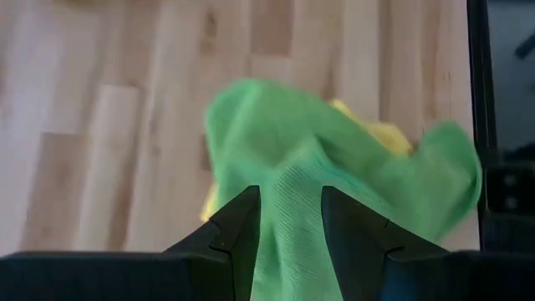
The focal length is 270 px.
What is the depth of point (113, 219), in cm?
23.4
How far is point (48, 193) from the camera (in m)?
0.234
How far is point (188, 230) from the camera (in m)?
0.235
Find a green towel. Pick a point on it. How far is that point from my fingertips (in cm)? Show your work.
Where the fingertips would meet: pixel (294, 200), depth ≈ 11.0 cm
Green towel: pixel (288, 146), depth ≈ 20.3 cm
Ahead = object depth - fingertip depth = 20.3 - 11.0 = 9.3 cm
Right of the fingertips ≈ 0.4 cm
Down from the fingertips ≈ -2.4 cm
Total distance = sqrt(ahead^2 + right^2 + down^2) = sqrt(9.3^2 + 0.4^2 + (-2.4)^2) = 9.6 cm
